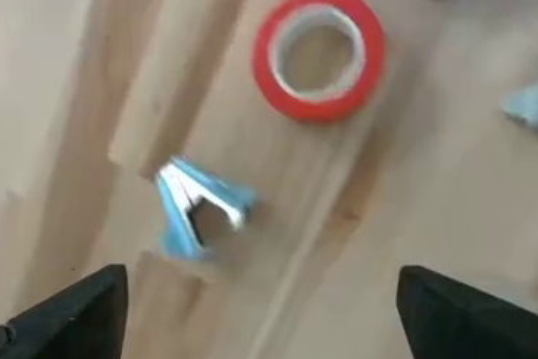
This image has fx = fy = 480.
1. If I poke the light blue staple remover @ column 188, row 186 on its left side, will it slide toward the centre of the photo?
Yes
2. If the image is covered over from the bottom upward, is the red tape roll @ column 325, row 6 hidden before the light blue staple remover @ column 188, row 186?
No
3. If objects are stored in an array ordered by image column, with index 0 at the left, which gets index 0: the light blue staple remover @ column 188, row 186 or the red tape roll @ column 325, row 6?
The light blue staple remover
